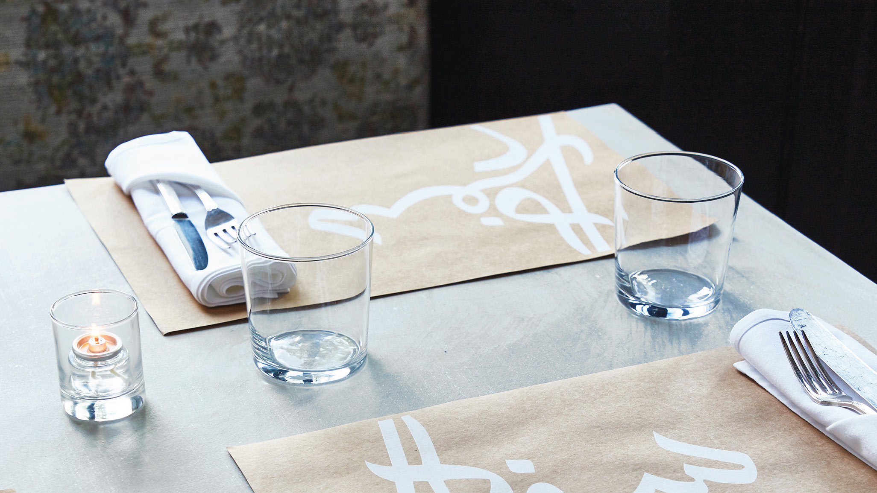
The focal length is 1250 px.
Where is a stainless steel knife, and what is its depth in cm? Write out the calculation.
Location: (183, 225)
Edge pixels: (160, 179), (204, 268)
Apparent size = sqrt((204 - 160)^2 + (268 - 179)^2) = 99 px
Physical size ≈ 6.8 cm
Depth = focal length * physical size / apparent size = 1250 * 6.8 / 99 = 85.9 cm
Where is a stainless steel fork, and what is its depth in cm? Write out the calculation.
Location: (217, 221)
Edge pixels: (195, 185), (232, 245)
Apparent size = sqrt((232 - 195)^2 + (245 - 185)^2) = 70 px
Physical size ≈ 4.8 cm
Depth = focal length * physical size / apparent size = 1250 * 4.8 / 70 = 85.7 cm
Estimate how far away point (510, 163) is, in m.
1.000
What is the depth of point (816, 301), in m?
0.810
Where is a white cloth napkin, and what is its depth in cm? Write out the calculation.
Location: (161, 228)
Edge pixels: (130, 140), (263, 296)
Apparent size = sqrt((263 - 130)^2 + (296 - 140)^2) = 205 px
Physical size ≈ 14.8 cm
Depth = focal length * physical size / apparent size = 1250 * 14.8 / 205 = 90.2 cm
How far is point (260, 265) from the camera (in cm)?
73.4
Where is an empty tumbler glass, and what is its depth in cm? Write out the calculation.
Location: (308, 291)
Edge pixels: (304, 203), (309, 383)
Apparent size = sqrt((309 - 304)^2 + (383 - 203)^2) = 180 px
Physical size ≈ 10.8 cm
Depth = focal length * physical size / apparent size = 1250 * 10.8 / 180 = 75.0 cm
